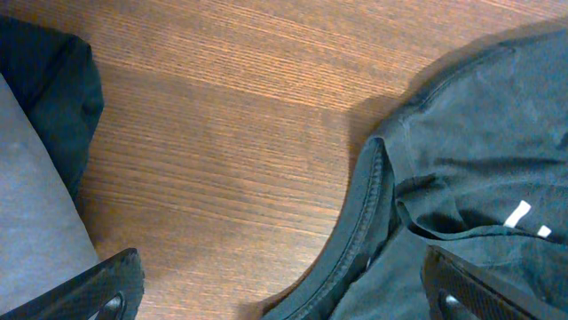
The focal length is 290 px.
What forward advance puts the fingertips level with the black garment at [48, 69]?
104 mm

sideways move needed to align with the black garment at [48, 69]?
140 mm left

